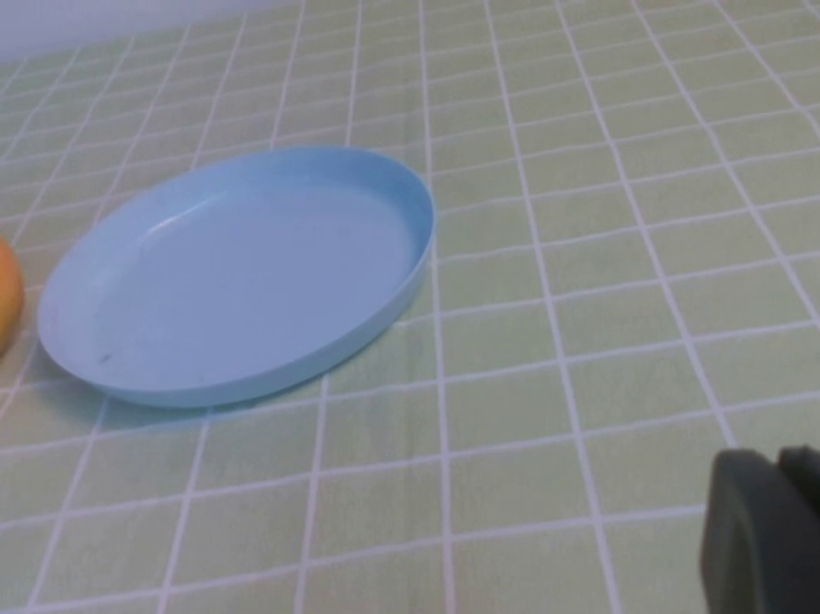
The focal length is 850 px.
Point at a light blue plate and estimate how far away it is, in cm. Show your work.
Position in the image: (251, 271)
Endpoints: (44, 344), (433, 214)
Span in the image = √((433 - 44)² + (344 - 214)²) = 410 px
True span ≈ 17.9 cm
Depth = focal length · true span / span in the image = 850 · 17.9 / 410 = 37.1 cm
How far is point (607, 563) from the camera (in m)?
0.263
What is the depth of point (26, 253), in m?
0.453
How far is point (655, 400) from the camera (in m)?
0.310
